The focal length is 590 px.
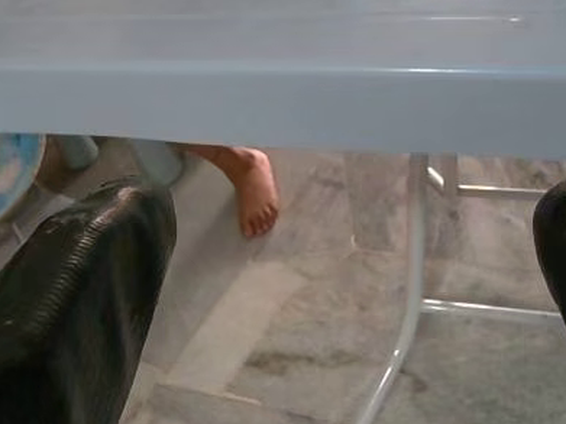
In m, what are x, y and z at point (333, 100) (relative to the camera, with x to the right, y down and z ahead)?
(0.019, -0.043, 0.225)

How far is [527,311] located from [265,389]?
40.9 cm

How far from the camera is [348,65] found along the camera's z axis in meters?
0.216

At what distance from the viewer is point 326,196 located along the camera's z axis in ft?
3.798

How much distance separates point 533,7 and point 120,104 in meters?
0.177

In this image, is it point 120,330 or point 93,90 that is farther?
point 93,90

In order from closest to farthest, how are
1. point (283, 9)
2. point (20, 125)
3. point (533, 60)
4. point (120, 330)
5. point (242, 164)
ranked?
point (120, 330)
point (533, 60)
point (283, 9)
point (20, 125)
point (242, 164)

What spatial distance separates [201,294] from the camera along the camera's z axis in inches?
41.80

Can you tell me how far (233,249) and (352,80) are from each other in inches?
35.89

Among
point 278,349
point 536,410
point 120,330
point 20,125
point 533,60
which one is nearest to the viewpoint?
point 120,330

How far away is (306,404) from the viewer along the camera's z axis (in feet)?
2.944

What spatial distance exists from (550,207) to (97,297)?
0.227 ft

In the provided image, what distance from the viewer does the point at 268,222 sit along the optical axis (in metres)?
1.129

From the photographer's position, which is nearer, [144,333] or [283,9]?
[144,333]

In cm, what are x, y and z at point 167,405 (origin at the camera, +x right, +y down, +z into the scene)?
(-17.8, 29.9, 94.0)

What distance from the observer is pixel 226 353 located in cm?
97.6

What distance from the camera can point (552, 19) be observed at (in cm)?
20.8

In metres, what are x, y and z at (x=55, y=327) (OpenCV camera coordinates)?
(-0.023, 0.012, 0.063)

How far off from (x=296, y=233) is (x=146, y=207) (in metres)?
1.020

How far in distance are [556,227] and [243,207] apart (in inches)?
41.43

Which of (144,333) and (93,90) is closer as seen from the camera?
(144,333)

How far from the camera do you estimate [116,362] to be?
0.258 ft

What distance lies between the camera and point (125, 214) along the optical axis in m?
0.085
